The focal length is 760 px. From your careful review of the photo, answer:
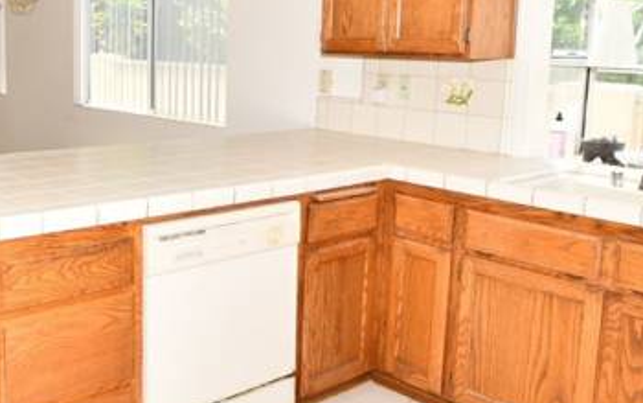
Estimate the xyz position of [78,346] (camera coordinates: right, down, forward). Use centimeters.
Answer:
(-68, 40, 208)

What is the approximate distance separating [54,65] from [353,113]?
3.07 metres

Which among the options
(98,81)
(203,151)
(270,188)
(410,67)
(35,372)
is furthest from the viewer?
(98,81)

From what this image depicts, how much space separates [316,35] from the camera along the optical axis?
12.5 feet

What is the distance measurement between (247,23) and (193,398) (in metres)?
2.35

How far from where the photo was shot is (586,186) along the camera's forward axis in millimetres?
2645

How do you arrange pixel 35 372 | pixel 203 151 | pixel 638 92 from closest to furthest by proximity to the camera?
pixel 35 372 < pixel 203 151 < pixel 638 92

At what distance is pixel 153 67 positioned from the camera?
4.92 m

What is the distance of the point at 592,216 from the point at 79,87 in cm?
412

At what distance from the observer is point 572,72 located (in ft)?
12.3

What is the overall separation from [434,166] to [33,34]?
13.9ft

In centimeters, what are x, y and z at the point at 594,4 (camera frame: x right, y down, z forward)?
(129, -96, 380)

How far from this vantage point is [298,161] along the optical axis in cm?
287

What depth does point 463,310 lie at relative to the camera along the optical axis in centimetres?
280

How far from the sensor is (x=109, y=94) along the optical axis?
5.34m

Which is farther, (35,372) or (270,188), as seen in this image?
(270,188)

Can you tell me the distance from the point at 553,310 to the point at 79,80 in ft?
13.3

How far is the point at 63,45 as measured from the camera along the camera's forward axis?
18.2ft

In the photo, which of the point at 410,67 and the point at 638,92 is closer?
the point at 410,67

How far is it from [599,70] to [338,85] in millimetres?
1208

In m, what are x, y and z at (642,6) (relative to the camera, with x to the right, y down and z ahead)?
(1.57, -0.98, 3.96)

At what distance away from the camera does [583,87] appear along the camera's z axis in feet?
12.2

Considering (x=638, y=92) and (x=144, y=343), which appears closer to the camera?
(x=144, y=343)
